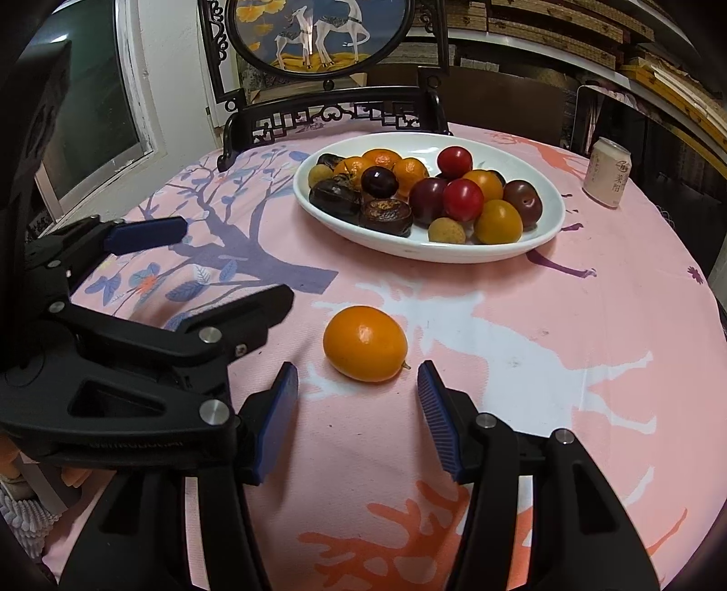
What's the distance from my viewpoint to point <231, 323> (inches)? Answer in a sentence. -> The camera is 3 inches from point <231, 323>.
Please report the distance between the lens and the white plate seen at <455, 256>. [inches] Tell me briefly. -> Approximately 6 inches.
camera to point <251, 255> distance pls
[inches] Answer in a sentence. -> It's roughly 8 inches from the lens.
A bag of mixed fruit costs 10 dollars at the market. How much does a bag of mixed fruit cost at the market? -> A bag of mixed fruit costs 10 dollars.
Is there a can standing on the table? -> Yes, there is a can on the table.
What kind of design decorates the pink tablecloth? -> Trees and animal silhouettes
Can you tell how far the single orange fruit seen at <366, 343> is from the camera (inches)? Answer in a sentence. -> The depth is 5 inches.
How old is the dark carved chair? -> Can't tell from the photo
